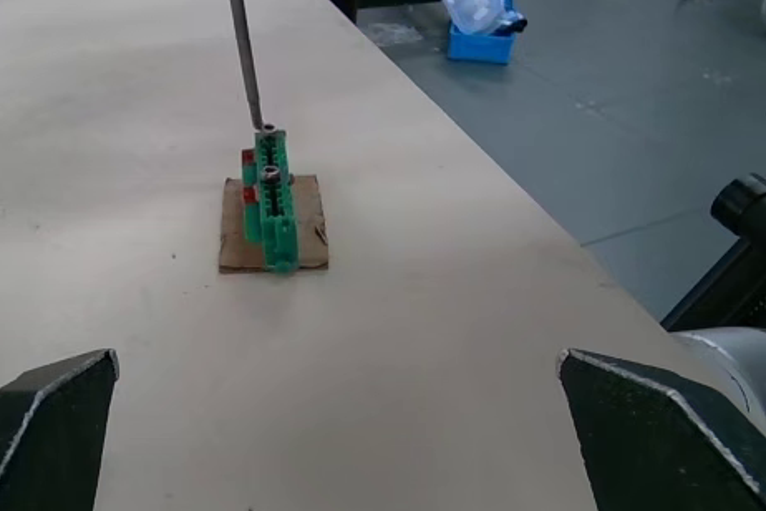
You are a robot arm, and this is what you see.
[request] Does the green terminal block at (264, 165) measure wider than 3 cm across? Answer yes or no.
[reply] No.
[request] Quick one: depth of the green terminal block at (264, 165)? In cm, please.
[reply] 17.1 cm.
